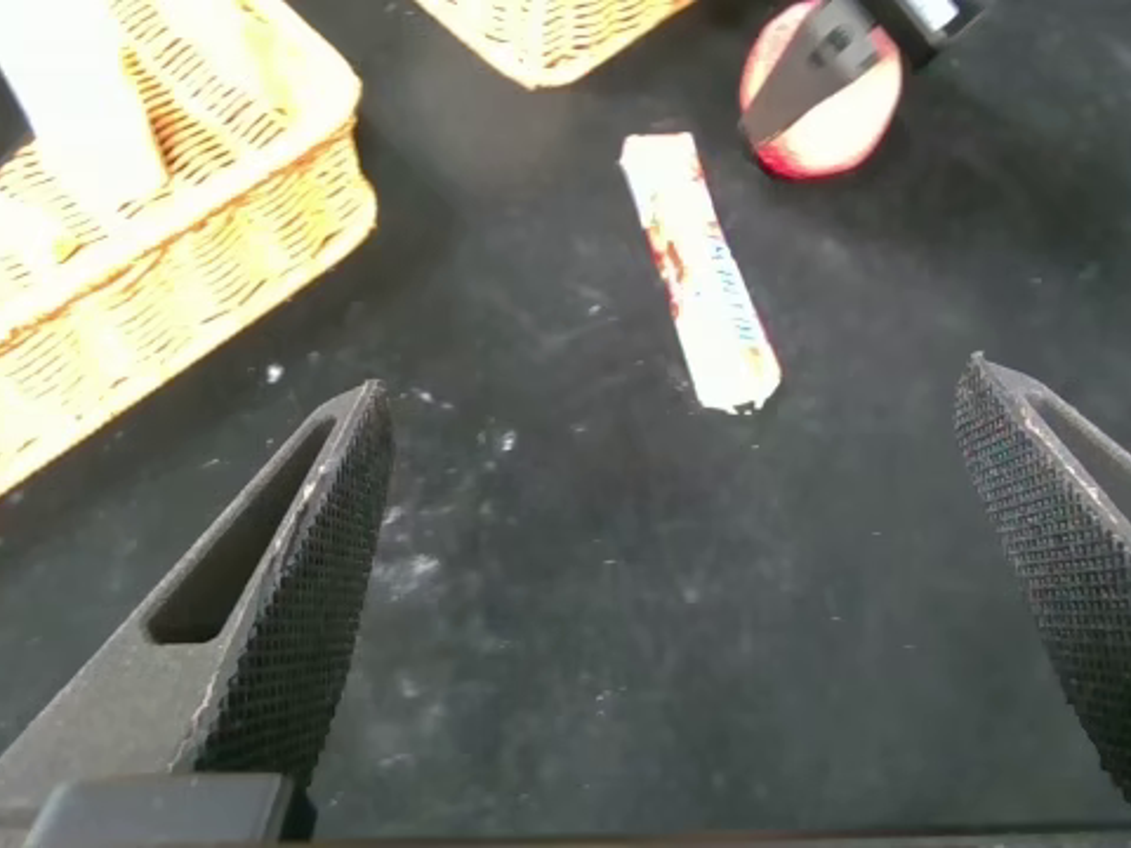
Can you tell how far the candy stick at pixel (696, 269) is from the camera? Answer in centimeters. A rough figure will do. 31
I'm wondering whether the candy stick at pixel (696, 269) is less wide than 6.4 centimeters. Return a boolean. true
